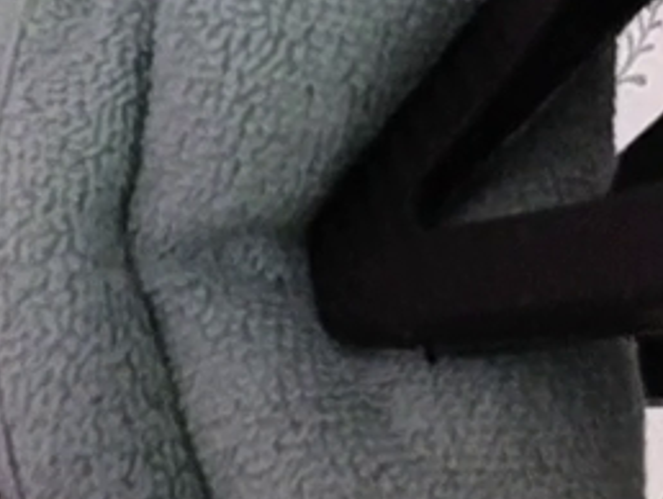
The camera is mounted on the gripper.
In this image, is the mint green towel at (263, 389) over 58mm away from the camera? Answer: yes
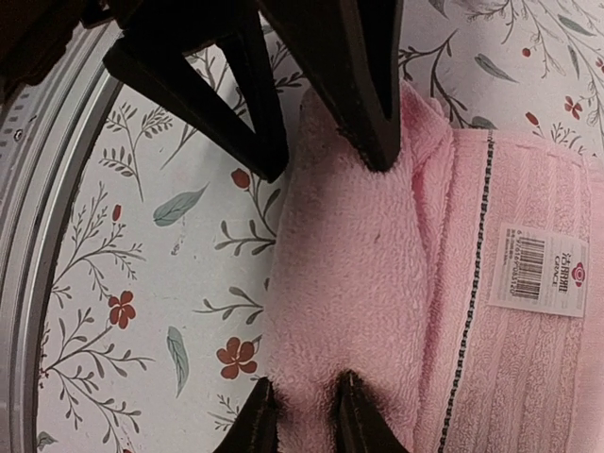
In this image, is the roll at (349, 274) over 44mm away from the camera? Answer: yes
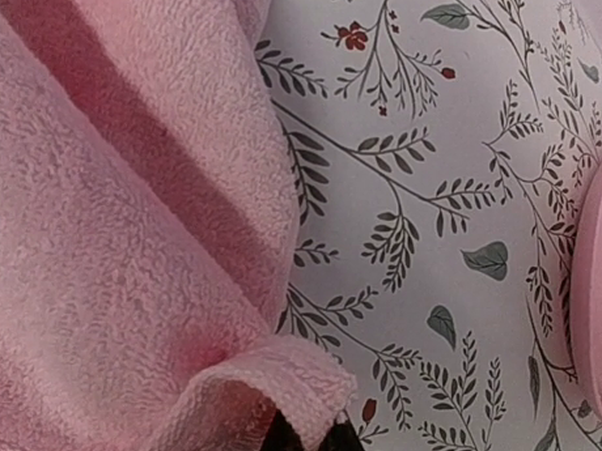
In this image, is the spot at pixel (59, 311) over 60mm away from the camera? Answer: yes
